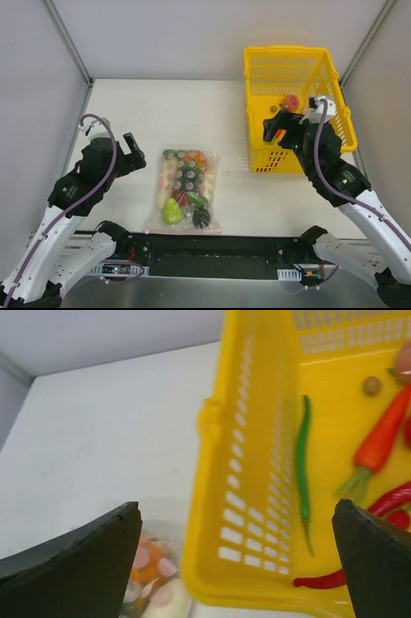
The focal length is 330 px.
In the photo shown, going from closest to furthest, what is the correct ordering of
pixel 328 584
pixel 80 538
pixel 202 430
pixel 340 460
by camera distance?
pixel 80 538
pixel 202 430
pixel 328 584
pixel 340 460

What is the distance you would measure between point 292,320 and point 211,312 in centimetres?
21.9

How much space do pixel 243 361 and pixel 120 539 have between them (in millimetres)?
257

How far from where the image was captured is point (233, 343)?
0.315 meters

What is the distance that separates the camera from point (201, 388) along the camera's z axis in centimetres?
65.0

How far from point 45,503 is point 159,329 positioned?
43.5cm

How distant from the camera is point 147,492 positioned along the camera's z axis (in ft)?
1.933

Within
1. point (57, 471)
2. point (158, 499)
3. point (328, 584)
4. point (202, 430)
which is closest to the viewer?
point (202, 430)

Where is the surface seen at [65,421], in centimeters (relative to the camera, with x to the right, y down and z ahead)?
(-32.4, -9.8, 79.2)

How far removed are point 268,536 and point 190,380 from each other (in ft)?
1.373

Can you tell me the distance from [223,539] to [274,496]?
0.138 metres

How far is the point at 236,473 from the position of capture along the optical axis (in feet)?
0.981

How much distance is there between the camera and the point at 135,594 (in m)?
0.408

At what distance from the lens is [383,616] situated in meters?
0.093

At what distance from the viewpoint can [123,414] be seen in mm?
718

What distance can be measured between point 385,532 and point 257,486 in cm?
24.6

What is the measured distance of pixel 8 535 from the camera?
687 millimetres

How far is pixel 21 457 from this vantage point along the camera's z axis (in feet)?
2.605

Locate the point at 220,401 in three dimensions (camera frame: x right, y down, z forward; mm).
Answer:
(13, -55, 285)

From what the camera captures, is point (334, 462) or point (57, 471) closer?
point (334, 462)

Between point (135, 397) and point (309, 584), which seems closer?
point (309, 584)

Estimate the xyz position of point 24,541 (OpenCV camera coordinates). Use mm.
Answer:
(-347, 151, 661)

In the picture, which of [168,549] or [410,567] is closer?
[410,567]
